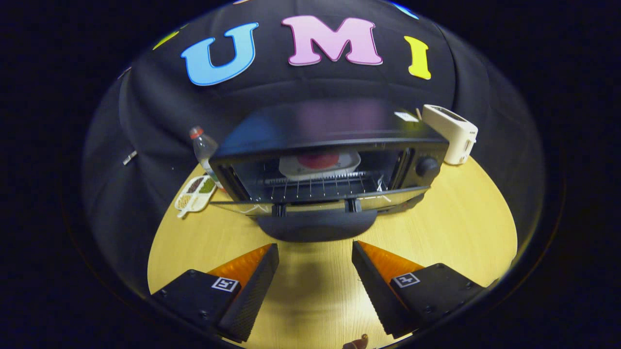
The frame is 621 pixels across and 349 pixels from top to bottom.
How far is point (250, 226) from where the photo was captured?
0.295 m

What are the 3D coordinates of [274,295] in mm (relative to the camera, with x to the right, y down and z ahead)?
(-64, 208, 181)

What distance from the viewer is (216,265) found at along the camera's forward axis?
8.72 inches

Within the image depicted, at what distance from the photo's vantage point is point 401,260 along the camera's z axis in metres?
0.094

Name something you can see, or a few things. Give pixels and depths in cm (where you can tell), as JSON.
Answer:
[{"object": "clear plastic bottle", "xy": [203, 148]}, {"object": "divided snack tray", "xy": [195, 195], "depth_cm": 36.6}, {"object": "white pop-up toaster", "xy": [451, 132]}, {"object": "wooden table", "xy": [451, 227]}]

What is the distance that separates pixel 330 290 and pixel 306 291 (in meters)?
0.036

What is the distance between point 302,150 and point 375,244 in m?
0.211

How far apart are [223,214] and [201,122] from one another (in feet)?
1.671

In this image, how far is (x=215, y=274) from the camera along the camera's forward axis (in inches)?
2.94

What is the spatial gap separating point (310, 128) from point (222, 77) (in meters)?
0.555

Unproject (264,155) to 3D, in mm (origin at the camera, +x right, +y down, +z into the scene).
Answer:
(-59, -35, 180)

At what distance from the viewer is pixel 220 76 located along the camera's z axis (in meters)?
0.402

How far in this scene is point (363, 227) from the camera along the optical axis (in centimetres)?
24.7

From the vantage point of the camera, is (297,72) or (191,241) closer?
(191,241)

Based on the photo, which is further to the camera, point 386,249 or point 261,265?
point 386,249

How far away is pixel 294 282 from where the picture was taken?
0.200m

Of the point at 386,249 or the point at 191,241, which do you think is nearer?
the point at 386,249

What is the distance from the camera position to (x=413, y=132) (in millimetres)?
185
